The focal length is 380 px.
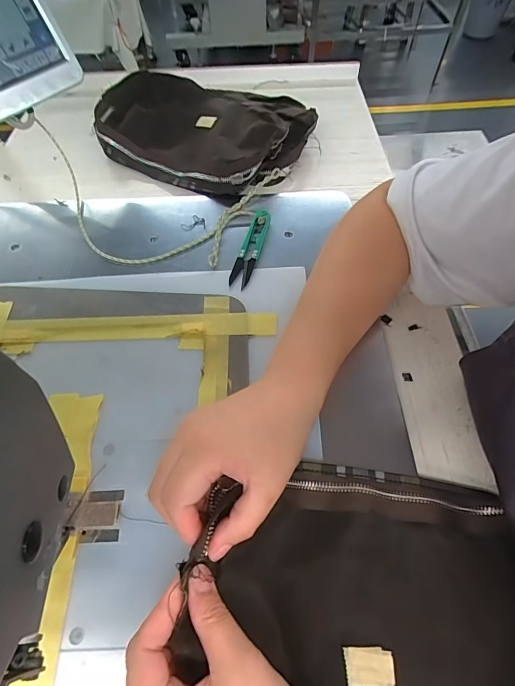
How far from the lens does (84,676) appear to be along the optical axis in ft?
0.73

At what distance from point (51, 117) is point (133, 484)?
0.58m

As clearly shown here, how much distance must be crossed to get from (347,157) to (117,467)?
47.4 cm

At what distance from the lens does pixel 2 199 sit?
1.548ft

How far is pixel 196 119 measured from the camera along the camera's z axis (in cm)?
52.3

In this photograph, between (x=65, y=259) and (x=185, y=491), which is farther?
(x=65, y=259)

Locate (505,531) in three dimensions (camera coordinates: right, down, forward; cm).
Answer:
(16.9, 12.8, 25.6)

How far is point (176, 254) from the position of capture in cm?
40.1

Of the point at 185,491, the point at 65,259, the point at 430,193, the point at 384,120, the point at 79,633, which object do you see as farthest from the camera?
the point at 384,120

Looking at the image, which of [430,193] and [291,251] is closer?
[430,193]

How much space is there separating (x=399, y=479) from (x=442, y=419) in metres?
0.07

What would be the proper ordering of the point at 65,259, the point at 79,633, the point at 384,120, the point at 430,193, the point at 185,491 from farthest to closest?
1. the point at 384,120
2. the point at 65,259
3. the point at 430,193
4. the point at 79,633
5. the point at 185,491

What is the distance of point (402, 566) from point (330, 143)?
51.2cm

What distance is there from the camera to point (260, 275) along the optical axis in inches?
15.14

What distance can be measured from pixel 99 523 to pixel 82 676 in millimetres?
83

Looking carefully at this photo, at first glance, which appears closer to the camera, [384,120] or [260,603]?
[260,603]

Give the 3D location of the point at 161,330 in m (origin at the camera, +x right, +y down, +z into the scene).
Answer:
(-0.089, -0.012, 0.349)

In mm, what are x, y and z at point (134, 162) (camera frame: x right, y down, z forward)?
(-163, -240, 499)

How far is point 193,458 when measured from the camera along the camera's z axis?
0.695 ft

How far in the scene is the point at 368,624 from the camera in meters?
0.23

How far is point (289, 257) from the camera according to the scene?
1.304 feet

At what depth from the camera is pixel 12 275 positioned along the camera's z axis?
392mm

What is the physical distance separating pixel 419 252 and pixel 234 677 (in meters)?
0.30
